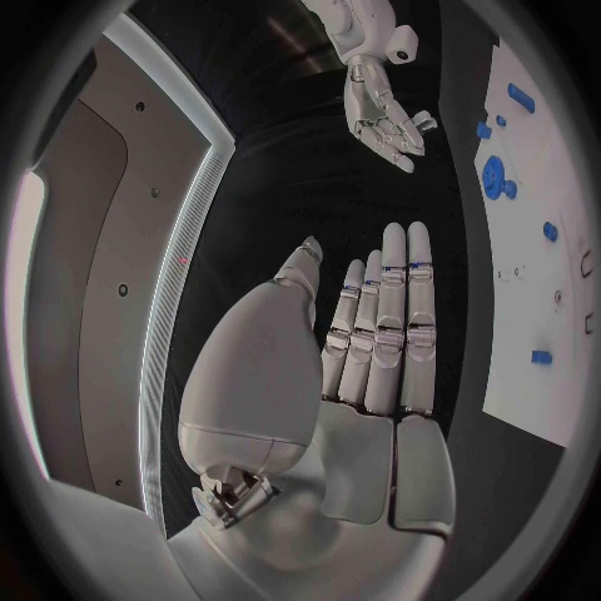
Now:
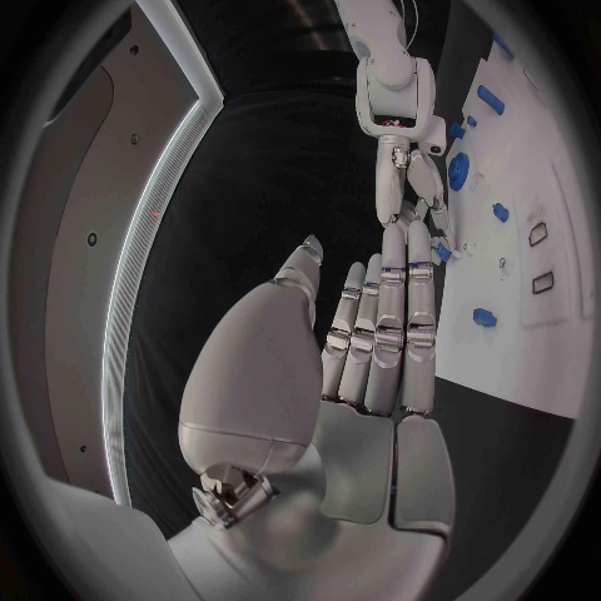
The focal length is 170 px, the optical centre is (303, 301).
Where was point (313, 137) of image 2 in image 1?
[326, 161]
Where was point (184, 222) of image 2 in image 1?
[211, 266]
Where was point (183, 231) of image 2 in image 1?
[210, 275]
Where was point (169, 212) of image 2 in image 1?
[195, 258]
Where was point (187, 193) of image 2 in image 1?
[210, 238]
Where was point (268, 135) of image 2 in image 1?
[282, 169]
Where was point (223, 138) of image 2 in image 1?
[239, 179]
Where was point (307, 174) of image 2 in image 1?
[326, 201]
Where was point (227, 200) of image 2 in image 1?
[250, 241]
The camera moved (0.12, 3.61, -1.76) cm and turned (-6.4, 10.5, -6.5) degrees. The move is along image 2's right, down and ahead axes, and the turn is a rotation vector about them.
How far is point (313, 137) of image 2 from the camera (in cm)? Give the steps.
In image 1: (326, 161)
Lens distortion: too large to triangulate
Depth by eye ≈ 79.0 cm
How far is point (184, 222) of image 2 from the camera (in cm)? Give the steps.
In image 1: (211, 266)
Lens distortion: too large to triangulate
Depth by eye ≈ 88.4 cm
